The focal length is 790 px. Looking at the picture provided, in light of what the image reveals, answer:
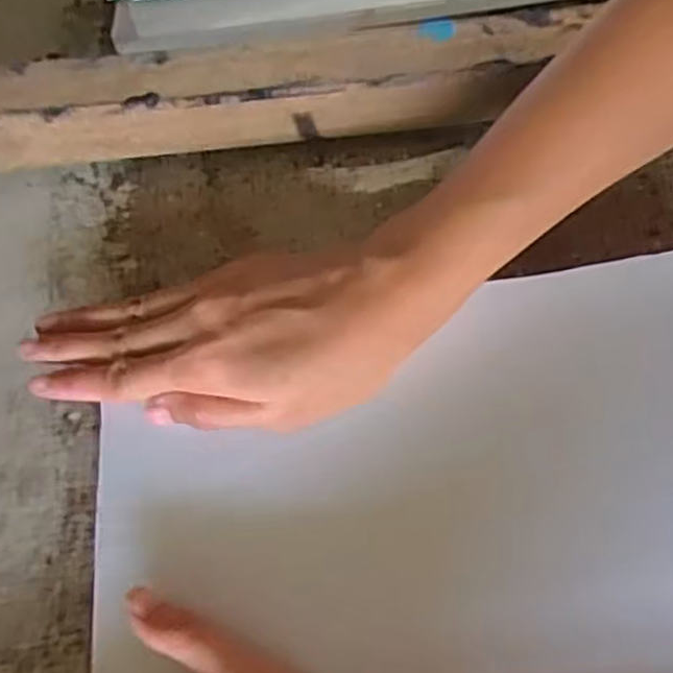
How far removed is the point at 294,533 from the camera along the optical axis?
0.994ft

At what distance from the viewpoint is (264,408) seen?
30.6cm

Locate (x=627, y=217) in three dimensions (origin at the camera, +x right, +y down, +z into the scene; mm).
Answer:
(134, -55, 347)

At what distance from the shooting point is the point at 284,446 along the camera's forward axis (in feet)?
1.037

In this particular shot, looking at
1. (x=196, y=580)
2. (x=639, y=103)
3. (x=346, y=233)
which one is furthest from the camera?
(x=346, y=233)

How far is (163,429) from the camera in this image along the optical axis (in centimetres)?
32.9

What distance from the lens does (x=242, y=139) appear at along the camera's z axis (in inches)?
14.90

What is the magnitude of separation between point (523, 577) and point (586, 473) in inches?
1.83

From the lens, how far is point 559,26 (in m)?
0.333

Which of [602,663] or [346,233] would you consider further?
[346,233]

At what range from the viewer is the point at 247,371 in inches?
11.98

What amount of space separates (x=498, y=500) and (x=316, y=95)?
0.621ft

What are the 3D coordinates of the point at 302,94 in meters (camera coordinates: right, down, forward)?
(-0.013, -0.105, 0.349)

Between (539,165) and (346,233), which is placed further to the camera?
(346,233)

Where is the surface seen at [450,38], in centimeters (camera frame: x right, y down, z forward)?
(5.1, -13.1, 34.2)

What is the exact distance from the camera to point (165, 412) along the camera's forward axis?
1.075ft

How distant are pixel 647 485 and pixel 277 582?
0.144 metres

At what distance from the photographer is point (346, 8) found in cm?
39.9

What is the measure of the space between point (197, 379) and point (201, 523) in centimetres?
5.5

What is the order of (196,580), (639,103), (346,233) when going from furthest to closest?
(346,233)
(196,580)
(639,103)

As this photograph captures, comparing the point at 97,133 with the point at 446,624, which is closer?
the point at 446,624

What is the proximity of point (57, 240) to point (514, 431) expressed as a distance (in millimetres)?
235

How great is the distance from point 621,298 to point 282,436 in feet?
0.493
